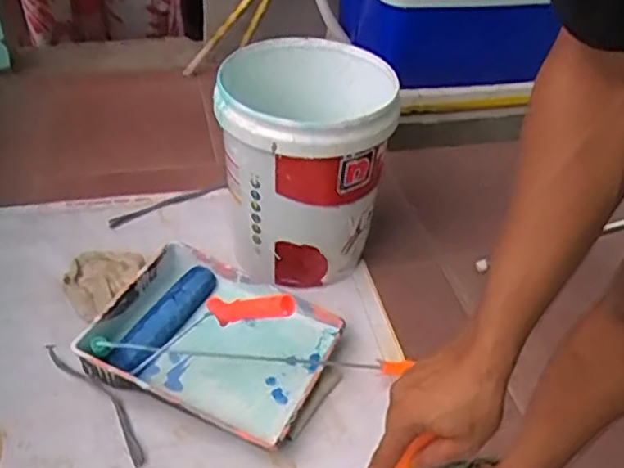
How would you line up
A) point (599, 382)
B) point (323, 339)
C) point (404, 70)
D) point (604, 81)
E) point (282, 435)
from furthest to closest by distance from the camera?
point (404, 70), point (323, 339), point (282, 435), point (599, 382), point (604, 81)

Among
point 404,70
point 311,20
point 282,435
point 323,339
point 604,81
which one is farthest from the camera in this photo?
point 311,20

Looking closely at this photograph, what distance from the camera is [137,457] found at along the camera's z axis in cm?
87.0

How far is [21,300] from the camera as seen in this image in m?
1.03

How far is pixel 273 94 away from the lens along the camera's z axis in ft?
3.44

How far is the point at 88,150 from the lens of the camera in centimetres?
135.8

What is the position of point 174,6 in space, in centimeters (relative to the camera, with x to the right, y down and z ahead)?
(-37.7, -62.4, 177.8)

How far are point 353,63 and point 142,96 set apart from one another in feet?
1.96

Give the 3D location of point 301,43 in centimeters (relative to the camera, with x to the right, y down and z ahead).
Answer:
(-1.7, -30.9, 105.2)

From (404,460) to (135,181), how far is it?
96.9cm

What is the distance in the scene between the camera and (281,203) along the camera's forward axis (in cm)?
100.4

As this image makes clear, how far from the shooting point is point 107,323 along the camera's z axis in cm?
96.9

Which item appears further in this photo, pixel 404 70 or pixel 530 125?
pixel 404 70

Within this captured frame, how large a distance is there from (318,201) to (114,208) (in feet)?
1.42

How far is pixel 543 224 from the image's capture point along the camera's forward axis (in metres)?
0.45

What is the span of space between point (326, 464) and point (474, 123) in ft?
2.52

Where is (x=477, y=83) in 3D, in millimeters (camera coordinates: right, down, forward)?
(341, -312, 1336)

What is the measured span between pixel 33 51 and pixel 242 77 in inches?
27.59

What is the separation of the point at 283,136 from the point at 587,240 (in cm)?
52.2

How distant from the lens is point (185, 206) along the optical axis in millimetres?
1234

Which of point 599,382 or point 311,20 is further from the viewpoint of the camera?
point 311,20

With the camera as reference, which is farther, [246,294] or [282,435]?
[246,294]

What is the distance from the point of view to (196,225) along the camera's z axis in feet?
4.05
